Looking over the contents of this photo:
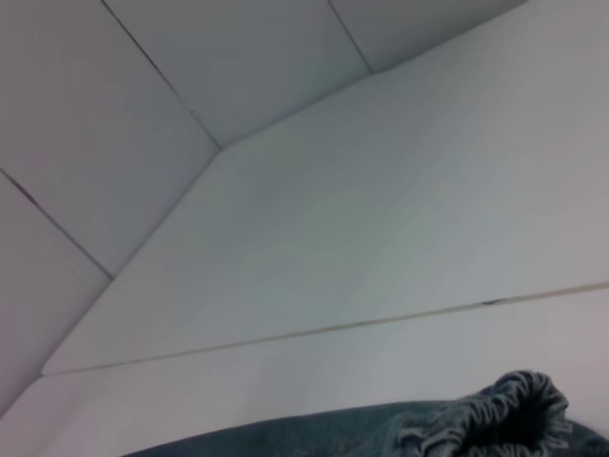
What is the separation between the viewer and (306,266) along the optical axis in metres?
0.60

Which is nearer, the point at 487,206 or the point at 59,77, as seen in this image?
the point at 487,206

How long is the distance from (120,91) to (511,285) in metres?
0.86

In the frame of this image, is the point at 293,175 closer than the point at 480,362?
No

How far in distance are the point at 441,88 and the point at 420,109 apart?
0.04 metres

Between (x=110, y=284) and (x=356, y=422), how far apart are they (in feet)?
2.31

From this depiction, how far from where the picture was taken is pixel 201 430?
1.612 ft

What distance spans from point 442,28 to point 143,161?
22.35 inches

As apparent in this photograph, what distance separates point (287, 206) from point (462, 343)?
1.364 feet

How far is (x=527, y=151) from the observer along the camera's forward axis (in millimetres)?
518

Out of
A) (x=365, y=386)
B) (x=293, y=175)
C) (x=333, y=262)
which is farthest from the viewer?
(x=293, y=175)

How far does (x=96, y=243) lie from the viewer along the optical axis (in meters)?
0.97

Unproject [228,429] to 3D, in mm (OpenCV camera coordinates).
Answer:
(-64, 158, 458)

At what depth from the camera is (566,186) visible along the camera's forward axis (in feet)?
1.47

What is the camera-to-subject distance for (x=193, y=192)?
3.650 ft

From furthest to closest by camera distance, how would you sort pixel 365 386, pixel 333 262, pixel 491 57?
pixel 491 57
pixel 333 262
pixel 365 386

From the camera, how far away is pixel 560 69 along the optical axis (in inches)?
23.67

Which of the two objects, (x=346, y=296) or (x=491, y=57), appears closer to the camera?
(x=346, y=296)

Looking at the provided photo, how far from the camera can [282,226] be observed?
0.72 meters

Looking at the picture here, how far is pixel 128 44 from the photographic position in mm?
1084

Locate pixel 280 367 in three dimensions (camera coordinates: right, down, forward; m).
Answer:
(-0.025, 0.116, 0.491)

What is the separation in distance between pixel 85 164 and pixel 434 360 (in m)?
0.77

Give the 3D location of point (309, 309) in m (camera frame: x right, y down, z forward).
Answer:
(0.000, 0.074, 0.532)
